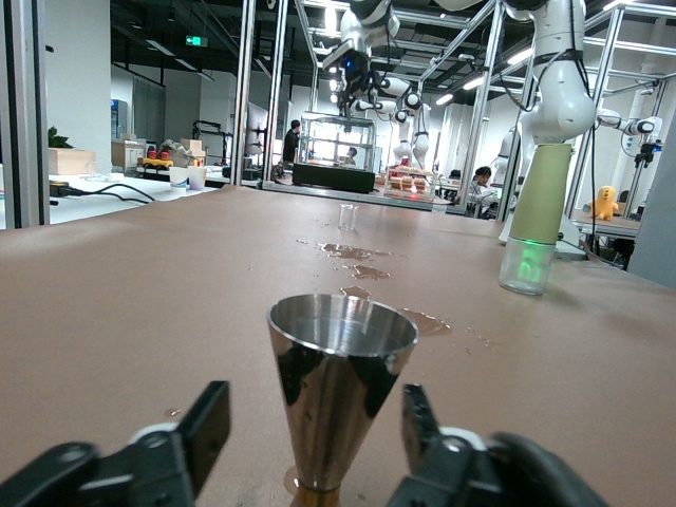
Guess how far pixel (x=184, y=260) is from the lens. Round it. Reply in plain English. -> Pixel (x=184, y=260) is at a depth of 59 centimeters.
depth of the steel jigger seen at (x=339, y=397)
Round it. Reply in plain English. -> In camera coordinates, the steel jigger seen at (x=339, y=397) has a depth of 13 centimeters.
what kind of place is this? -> an indoor robotics lab or workshop
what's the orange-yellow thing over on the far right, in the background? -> it's a rounded orange-yellow figure that looks like a toy.
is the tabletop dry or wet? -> it's wet in places, with small puddles and drops of clear liquid on it.
